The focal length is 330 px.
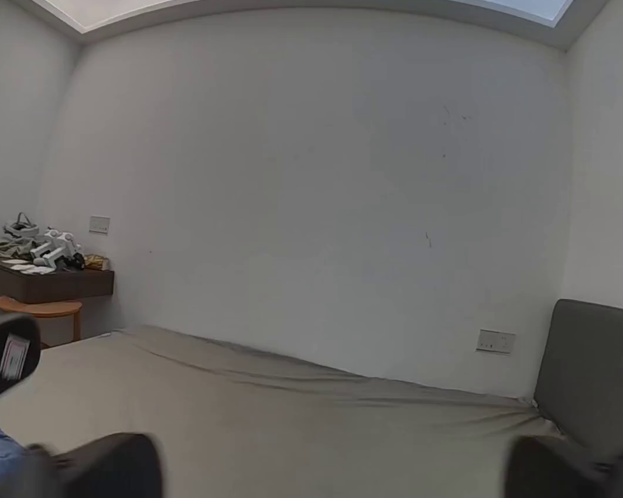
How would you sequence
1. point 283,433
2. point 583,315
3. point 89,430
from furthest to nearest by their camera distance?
point 583,315
point 283,433
point 89,430

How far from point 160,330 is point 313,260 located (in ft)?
2.84

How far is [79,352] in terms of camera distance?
105.2cm

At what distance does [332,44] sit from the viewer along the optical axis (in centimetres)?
150.1

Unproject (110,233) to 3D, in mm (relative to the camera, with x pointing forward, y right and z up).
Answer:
(1703, -1154, 112)

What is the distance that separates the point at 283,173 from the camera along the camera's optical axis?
1.51 metres

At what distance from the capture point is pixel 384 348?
1.38 metres

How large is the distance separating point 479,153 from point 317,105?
0.78m

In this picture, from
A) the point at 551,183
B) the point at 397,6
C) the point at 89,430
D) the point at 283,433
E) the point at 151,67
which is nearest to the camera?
the point at 89,430

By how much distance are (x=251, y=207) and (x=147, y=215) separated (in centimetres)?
60.9

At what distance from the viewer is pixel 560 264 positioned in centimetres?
124.2

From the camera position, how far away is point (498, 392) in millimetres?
1262

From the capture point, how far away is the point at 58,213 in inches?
71.34

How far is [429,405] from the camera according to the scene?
1.11 m

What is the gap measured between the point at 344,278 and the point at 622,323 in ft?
3.62

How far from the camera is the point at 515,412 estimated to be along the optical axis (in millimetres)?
1071

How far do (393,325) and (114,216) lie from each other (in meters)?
1.61

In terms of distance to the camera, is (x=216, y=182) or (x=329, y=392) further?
(x=216, y=182)

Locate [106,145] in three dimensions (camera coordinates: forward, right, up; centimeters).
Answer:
(174.5, -125.3, 65.8)

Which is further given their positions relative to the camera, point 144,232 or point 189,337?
point 144,232

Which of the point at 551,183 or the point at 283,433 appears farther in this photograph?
the point at 551,183

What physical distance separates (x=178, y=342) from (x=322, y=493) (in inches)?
41.91

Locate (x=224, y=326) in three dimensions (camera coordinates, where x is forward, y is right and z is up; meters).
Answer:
(1.535, -0.422, -0.367)
